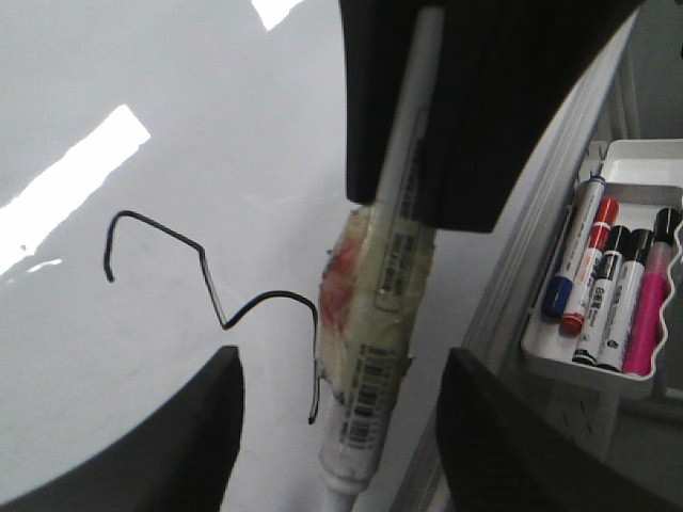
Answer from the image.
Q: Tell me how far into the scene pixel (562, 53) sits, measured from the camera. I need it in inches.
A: Roughly 3.7 inches
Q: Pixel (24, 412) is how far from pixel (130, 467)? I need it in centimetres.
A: Roughly 12.4 centimetres
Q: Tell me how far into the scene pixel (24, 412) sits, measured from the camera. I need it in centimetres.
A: Roughly 16.7 centimetres
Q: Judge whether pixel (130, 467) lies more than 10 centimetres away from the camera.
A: No
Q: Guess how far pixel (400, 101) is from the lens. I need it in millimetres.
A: Roughly 106 millimetres
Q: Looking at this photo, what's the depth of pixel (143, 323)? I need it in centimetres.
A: Roughly 18.9 centimetres
